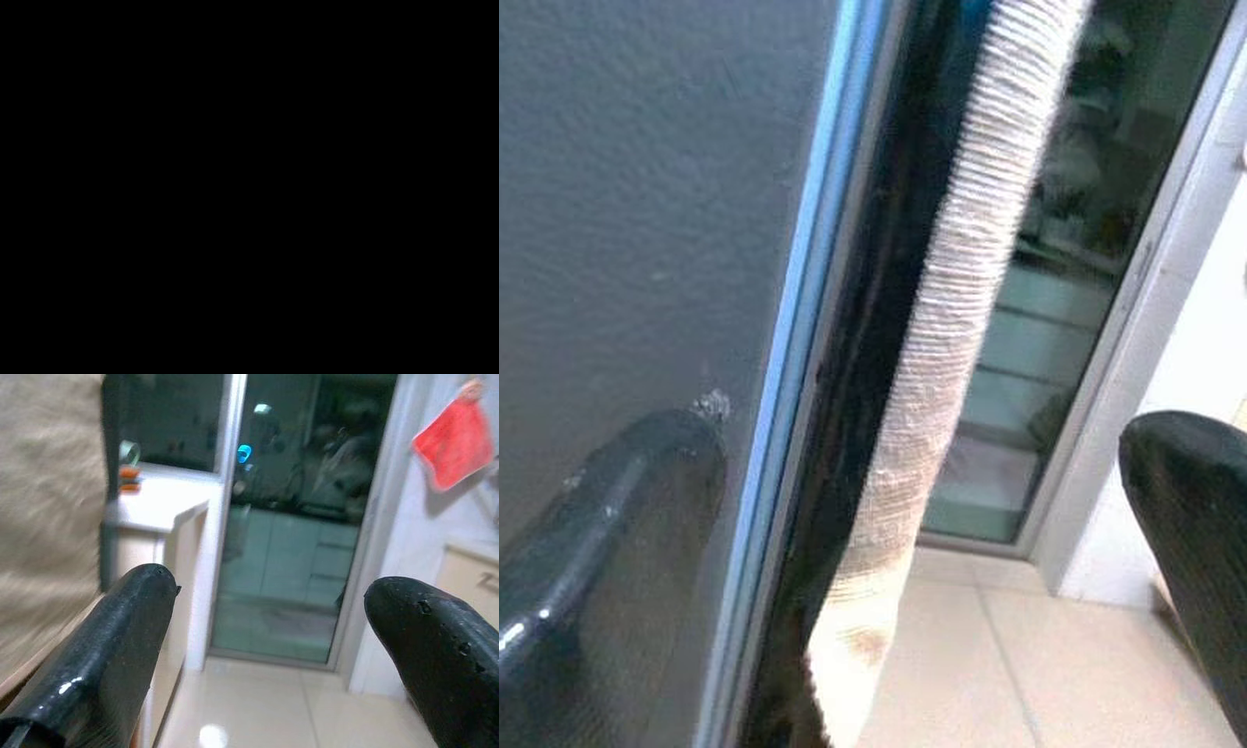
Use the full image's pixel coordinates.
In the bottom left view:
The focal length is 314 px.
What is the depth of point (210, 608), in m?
1.209
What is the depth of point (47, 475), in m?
0.333
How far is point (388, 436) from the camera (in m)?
1.050
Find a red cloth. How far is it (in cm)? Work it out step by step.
Pixel: (455, 441)
Opposite edges: (441, 412), (478, 469)
Size in the image = √((478 − 441)² + (469 − 412)²) = 68 px
Real size ≈ 20.2 cm
Depth = focal length × real size ÷ size in the image = 314 × 20.2 ÷ 68 = 93.3 cm
